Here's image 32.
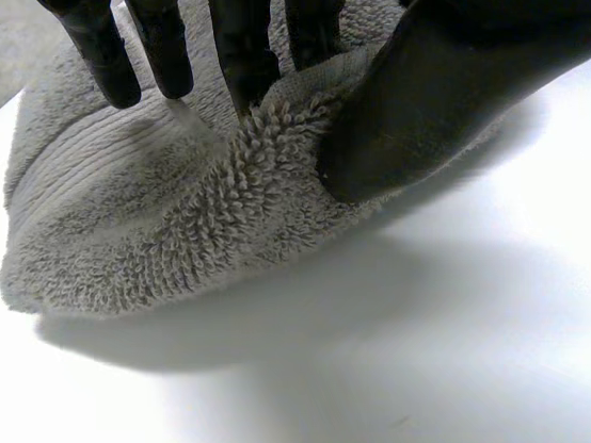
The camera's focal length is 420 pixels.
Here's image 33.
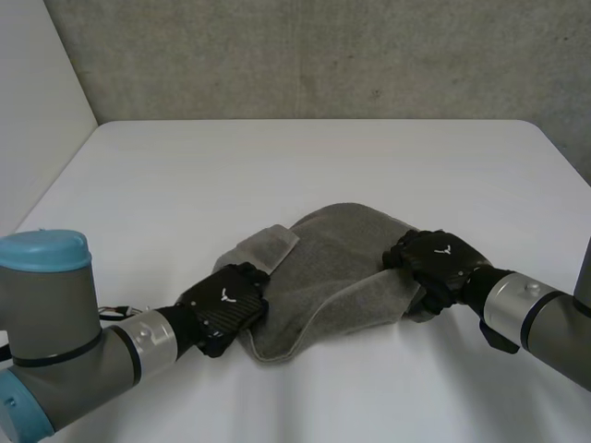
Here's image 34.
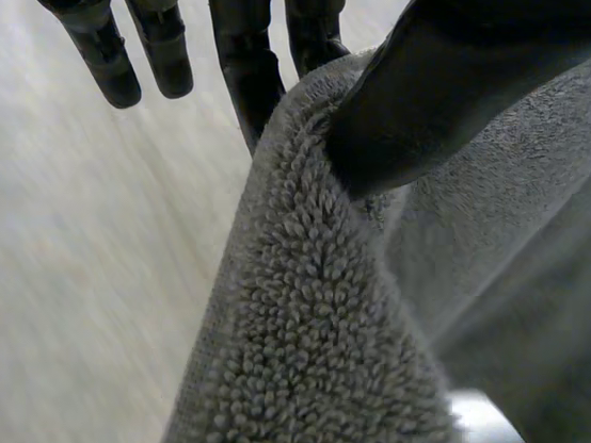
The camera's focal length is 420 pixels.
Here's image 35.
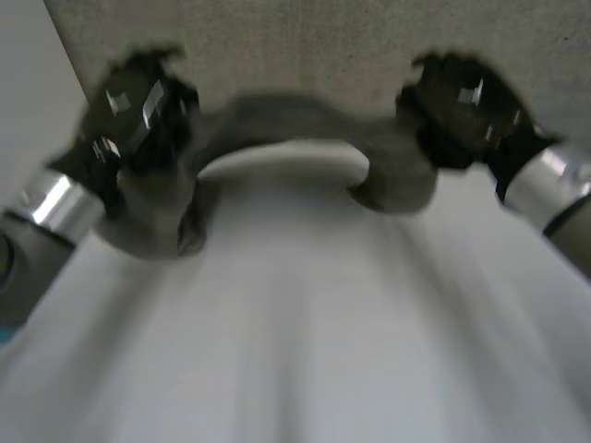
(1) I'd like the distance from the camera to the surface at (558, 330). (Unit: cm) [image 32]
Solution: ~13.7 cm
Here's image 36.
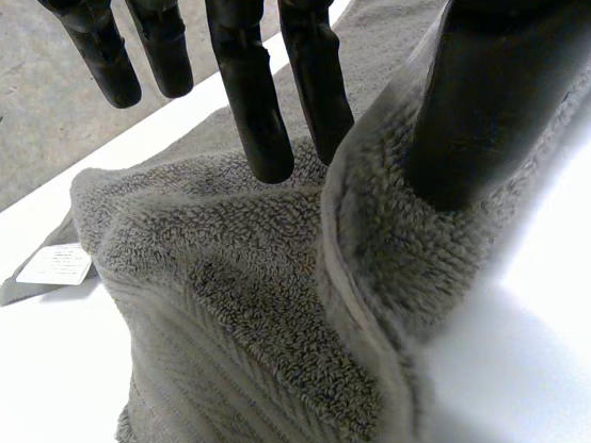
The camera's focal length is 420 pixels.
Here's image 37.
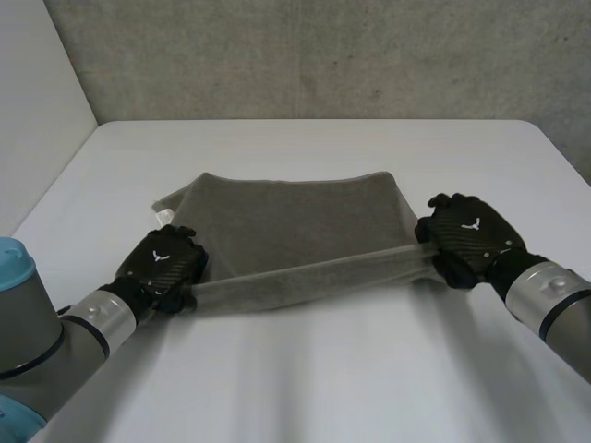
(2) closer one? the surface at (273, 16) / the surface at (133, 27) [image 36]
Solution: the surface at (133, 27)
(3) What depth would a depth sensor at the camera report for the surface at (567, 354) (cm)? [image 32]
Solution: ~13.2 cm
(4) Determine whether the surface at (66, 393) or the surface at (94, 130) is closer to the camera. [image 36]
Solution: the surface at (66, 393)
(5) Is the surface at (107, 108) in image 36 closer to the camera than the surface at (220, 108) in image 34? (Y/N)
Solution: Y
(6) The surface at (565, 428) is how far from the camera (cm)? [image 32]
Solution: ~12.1 cm
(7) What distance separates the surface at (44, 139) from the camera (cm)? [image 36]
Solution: ~59.3 cm
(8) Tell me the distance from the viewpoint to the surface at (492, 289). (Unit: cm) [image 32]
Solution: ~15.1 cm
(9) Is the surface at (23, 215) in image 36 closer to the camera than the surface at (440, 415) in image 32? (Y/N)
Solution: N
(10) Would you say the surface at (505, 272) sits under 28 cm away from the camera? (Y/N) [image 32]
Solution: Y
